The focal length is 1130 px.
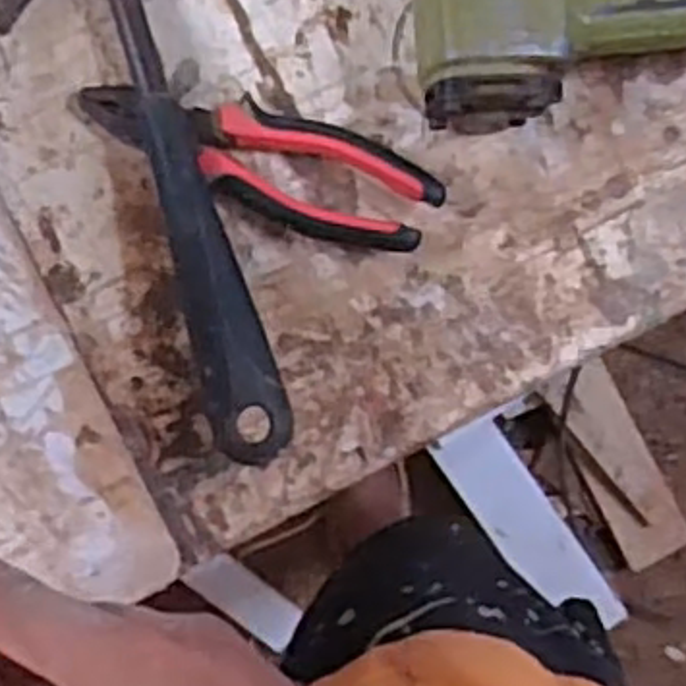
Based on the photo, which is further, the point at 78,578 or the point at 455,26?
the point at 78,578

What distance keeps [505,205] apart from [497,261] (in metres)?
0.026

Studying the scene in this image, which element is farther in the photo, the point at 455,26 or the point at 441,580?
the point at 441,580

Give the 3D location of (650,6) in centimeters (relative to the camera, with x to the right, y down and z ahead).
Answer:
(13.0, -14.3, 47.2)

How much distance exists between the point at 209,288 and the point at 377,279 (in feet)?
0.279

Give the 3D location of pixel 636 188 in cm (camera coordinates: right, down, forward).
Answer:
(13.6, -7.2, 52.1)

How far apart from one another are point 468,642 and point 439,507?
722 millimetres

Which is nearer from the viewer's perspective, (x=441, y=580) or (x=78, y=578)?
(x=78, y=578)

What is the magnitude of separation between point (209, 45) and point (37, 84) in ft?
0.259

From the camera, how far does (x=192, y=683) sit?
0.295 metres

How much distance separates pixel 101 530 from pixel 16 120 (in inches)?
7.32

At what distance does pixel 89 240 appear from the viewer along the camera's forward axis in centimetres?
50.8

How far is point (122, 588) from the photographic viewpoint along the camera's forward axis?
0.508 m

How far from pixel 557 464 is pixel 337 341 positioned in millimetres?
798

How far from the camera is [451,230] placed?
1.692 ft

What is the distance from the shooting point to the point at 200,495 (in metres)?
0.516

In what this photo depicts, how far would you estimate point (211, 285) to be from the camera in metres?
0.469

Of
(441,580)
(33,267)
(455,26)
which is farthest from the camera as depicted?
(441,580)

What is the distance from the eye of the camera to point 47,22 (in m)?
0.502

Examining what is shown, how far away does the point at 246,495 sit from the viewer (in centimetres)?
51.6

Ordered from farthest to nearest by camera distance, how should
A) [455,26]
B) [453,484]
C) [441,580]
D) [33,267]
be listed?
[453,484]
[441,580]
[33,267]
[455,26]

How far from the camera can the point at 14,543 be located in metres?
0.507

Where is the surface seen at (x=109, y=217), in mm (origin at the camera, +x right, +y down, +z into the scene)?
(-105, -56, 507)
